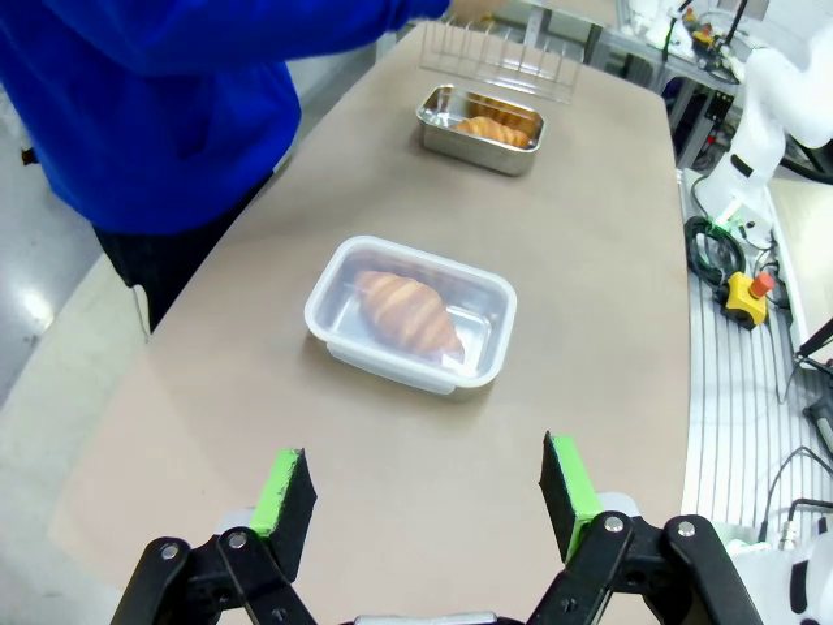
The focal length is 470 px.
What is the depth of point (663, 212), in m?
0.671
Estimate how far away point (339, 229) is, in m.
0.575
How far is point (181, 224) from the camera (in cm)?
51.1
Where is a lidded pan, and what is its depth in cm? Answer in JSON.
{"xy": [326, 319], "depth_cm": 47.7}
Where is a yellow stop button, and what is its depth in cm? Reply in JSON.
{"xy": [747, 294], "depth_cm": 70.7}
